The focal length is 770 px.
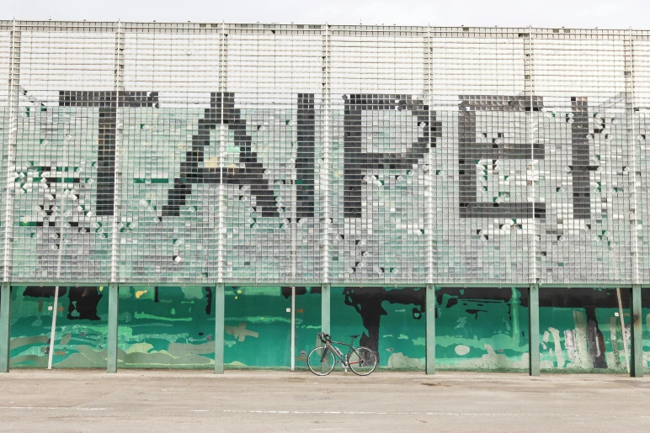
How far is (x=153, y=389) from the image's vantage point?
18759 millimetres

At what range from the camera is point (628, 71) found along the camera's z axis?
76.2 feet

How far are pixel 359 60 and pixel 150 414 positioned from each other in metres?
12.5

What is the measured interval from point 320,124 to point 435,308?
6662 mm

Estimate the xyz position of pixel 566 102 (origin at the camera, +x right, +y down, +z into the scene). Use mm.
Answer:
(7237, -3435, 23084)

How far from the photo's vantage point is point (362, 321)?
23.5 m

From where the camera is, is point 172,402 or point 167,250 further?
point 167,250

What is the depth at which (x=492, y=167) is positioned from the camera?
2284 centimetres

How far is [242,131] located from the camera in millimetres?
22669

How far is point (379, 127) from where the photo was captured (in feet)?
74.7

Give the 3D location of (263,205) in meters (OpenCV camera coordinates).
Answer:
(-1.81, -0.32, 22.53)

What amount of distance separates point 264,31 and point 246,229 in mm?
5931

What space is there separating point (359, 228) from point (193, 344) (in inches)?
243

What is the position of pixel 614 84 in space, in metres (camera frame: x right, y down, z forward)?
(8.73, -3.99, 23.22)

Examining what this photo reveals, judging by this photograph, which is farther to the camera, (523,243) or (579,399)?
(523,243)

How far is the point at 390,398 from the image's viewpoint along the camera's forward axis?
696 inches

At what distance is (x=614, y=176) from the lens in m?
23.0

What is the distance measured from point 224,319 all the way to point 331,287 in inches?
132

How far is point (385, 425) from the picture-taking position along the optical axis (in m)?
13.8

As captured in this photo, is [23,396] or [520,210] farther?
[520,210]

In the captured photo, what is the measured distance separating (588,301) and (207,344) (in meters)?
11.8
